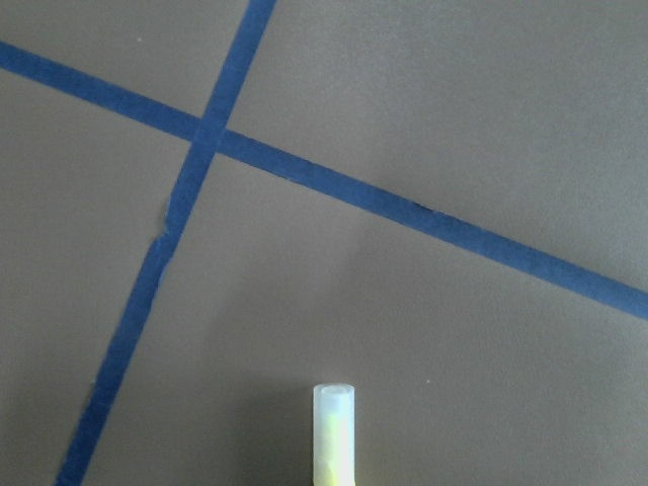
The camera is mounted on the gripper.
Looking through the camera, pixel 273,455 is about 184 millimetres away.
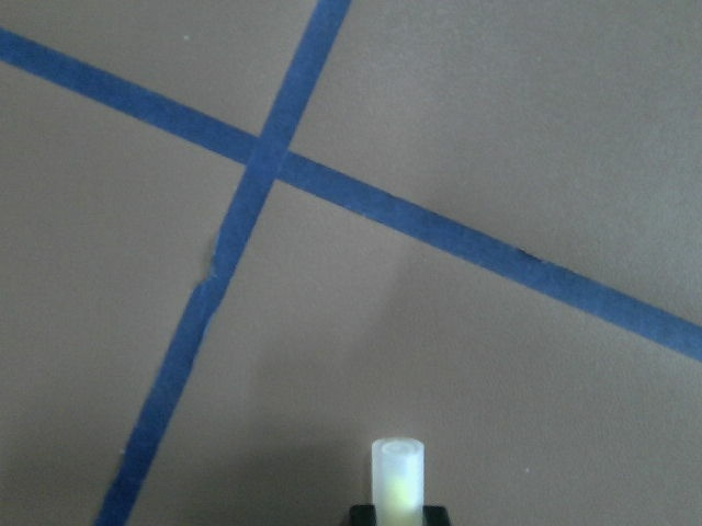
Looking through the camera, pixel 570,351 is about 163 millimetres away.
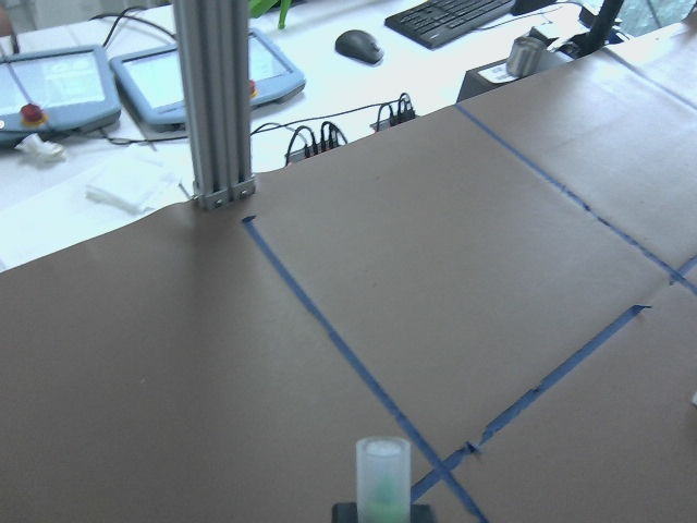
Looking through the camera, pixel 347,24 is about 1145 millimetres away.
